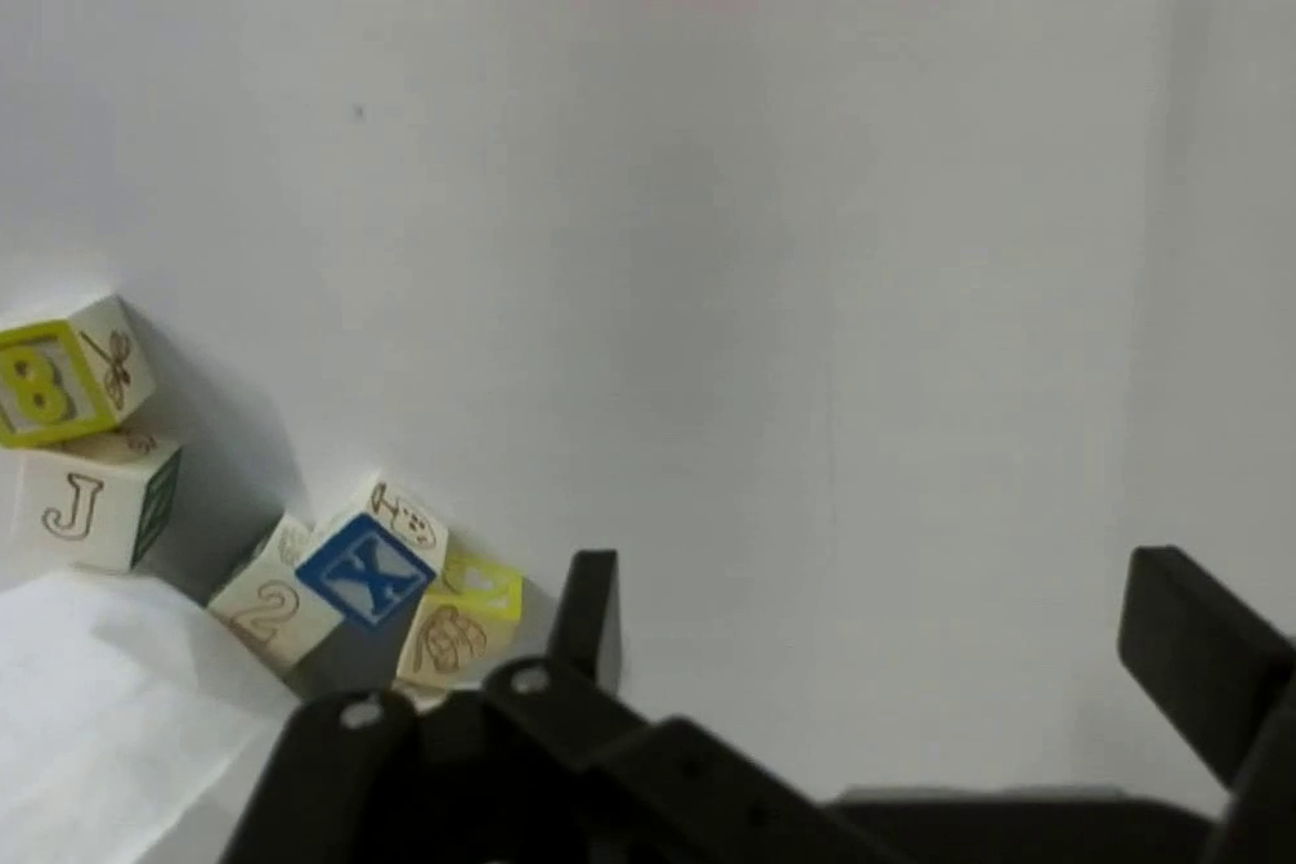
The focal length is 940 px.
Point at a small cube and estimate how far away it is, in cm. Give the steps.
Location: (54, 368)
Opposite edges: (40, 312), (69, 438)
Size in the image = sqrt((69 - 40)**2 + (438 - 312)**2) = 129 px
Real size ~ 3.2 cm
Depth = focal length * real size / size in the image = 940 * 3.2 / 129 = 23.3 cm
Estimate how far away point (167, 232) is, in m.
0.258
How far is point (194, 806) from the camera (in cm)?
20.2
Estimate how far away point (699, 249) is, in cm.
27.9
